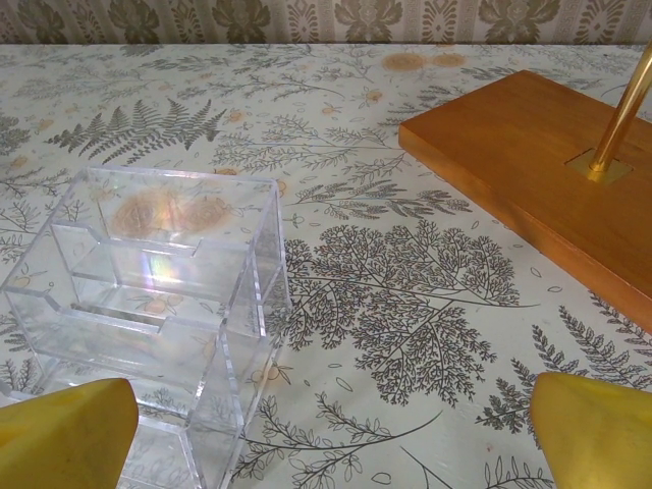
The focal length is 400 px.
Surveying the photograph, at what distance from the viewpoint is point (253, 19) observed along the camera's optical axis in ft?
1.43

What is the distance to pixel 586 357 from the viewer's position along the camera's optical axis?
6.69 inches

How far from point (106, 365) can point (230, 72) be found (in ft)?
1.01

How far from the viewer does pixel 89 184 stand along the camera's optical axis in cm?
19.0

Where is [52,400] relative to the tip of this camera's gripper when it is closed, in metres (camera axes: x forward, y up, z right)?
(-0.015, 0.004, -0.057)

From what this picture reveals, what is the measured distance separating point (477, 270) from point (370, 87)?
21.0cm

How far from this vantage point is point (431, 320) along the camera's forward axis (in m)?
0.19

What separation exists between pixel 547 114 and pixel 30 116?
0.45 meters

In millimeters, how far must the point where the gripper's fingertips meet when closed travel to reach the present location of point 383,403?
82

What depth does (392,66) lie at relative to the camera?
0.37 m

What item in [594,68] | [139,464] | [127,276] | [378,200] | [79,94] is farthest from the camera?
[79,94]

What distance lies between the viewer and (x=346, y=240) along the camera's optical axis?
0.23 m

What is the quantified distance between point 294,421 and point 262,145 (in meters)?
0.21

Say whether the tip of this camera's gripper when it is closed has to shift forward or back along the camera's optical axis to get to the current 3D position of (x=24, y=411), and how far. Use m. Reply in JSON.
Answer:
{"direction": "back", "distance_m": 0.019}

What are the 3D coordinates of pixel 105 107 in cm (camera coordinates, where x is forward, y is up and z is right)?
(37.3, 12.9, -21.2)

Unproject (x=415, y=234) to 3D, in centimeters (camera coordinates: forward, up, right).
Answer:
(22.7, 0.5, 4.9)

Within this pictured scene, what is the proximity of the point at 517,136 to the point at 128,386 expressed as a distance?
0.821 ft

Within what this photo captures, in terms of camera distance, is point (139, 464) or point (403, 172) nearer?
point (139, 464)

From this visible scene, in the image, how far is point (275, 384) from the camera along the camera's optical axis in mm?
176

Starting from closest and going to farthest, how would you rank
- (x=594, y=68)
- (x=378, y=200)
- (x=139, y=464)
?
1. (x=139, y=464)
2. (x=378, y=200)
3. (x=594, y=68)

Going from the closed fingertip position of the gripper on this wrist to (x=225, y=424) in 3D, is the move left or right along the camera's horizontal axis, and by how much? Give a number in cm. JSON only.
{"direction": "left", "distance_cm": 3.9}

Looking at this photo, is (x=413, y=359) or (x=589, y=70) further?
(x=589, y=70)

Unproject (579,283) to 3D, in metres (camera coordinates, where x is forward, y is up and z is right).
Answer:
(0.195, -0.020, 0.124)

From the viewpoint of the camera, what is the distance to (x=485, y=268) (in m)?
0.21

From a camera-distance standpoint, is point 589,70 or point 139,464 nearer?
point 139,464

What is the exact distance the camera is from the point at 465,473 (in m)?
0.15

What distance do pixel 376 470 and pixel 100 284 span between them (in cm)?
16.6
